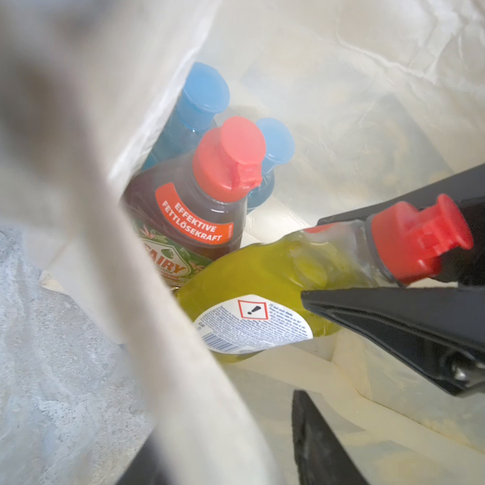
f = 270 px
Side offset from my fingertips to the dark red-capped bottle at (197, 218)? 0.023 m to the left, roughly.
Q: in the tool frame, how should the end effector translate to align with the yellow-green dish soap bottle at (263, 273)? 0.011 m to the right and 0.013 m up in the end effector's frame.
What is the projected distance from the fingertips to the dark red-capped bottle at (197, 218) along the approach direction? Approx. 0.067 m.
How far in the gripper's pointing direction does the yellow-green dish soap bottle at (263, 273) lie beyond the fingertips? About 0.058 m.
